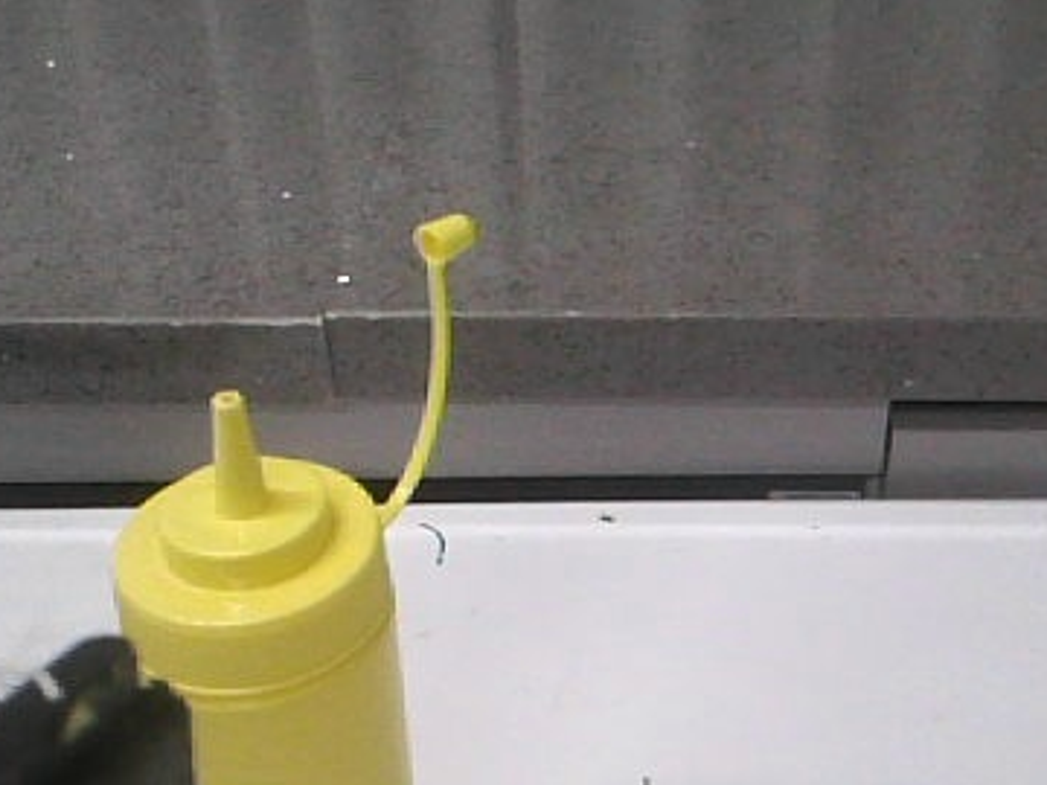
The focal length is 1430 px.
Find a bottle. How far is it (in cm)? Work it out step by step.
Location: (251, 580)
Endpoints: (122, 626), (398, 643)
Apparent size = √((398 - 122)² + (643 - 626)²) = 277 px
Actual size ≈ 6.3 cm
Distance from the camera = focal length · actual size / apparent size = 1430 · 6.3 / 277 = 32.5 cm
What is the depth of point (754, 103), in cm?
74.5
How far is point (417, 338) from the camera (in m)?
0.558
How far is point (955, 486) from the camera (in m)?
0.612
